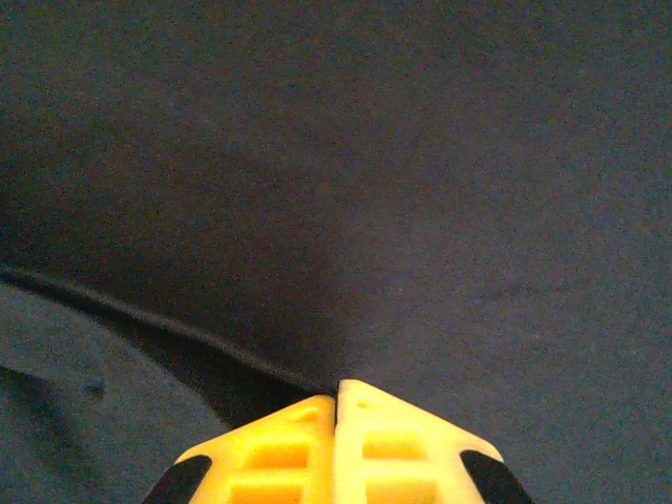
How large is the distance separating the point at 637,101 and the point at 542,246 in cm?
5.2

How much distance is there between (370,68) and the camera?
4.88 inches

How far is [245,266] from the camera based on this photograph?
0.141m

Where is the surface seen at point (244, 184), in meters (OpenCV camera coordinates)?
(-0.028, -0.022, 0.134)

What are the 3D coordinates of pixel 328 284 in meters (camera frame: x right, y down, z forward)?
(-0.001, 0.011, 0.144)

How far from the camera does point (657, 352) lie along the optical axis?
15.2cm

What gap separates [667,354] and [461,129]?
4.57 inches

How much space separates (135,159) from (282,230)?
0.052 m

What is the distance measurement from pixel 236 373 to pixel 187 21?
0.116 meters

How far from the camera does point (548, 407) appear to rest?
0.159 meters

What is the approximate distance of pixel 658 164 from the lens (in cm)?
13.2

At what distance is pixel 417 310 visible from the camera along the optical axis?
14.6cm

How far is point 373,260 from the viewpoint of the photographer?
0.141 m

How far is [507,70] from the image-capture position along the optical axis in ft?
0.408

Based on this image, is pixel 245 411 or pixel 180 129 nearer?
pixel 180 129

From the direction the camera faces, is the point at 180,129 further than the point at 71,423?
No

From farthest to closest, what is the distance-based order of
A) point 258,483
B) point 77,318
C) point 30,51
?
point 77,318, point 30,51, point 258,483

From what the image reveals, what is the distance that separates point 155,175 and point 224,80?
0.123ft

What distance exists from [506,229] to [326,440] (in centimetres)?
10.0

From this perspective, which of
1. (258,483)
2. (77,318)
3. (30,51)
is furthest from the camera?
(77,318)

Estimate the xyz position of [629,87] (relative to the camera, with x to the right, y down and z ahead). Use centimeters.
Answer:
(9.2, -5.1, 12.6)

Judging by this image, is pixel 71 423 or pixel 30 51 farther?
pixel 71 423

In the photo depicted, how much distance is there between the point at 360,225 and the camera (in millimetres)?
138
